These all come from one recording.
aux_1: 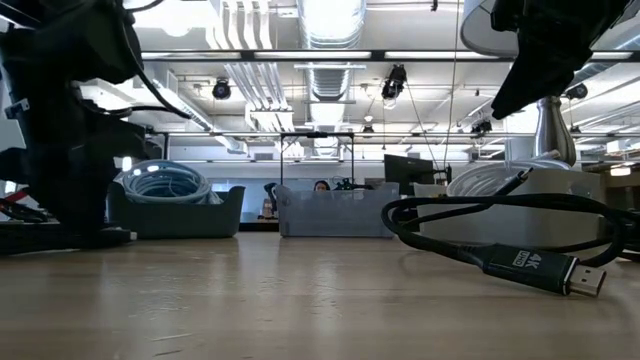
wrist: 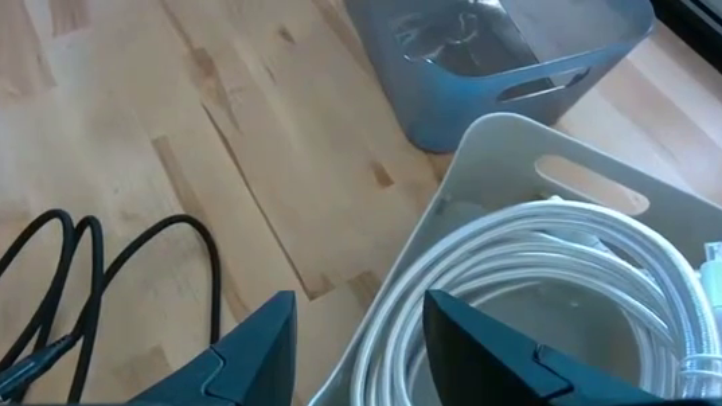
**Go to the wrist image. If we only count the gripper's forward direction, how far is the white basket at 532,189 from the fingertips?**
About 14.3cm, forward only.

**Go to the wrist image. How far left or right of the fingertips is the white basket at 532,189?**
10.2cm right, approximately.

